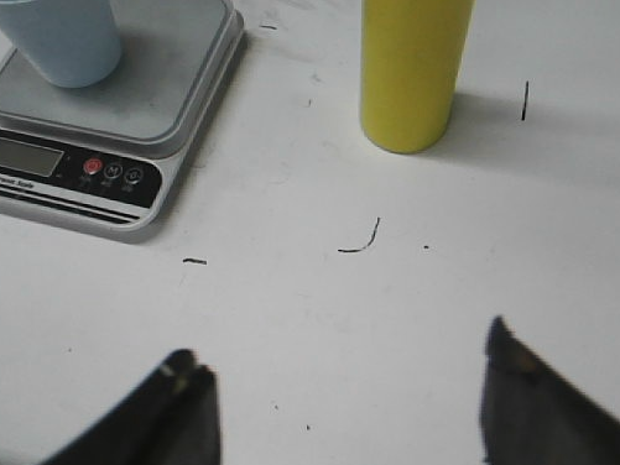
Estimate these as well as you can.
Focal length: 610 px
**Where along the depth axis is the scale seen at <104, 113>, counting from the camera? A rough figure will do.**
Approximately 41cm.

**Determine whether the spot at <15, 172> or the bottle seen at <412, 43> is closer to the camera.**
The bottle seen at <412, 43>.

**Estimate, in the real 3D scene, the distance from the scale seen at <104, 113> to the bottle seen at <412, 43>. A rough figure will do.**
Approximately 21cm.

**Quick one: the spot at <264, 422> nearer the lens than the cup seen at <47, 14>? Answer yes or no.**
Yes.

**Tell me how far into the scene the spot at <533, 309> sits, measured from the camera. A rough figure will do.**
Approximately 37cm.

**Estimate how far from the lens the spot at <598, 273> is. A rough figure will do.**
Approximately 37cm.

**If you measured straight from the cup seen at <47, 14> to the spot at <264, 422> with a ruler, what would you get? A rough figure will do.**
Approximately 33cm.

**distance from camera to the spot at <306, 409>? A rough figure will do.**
Approximately 34cm.

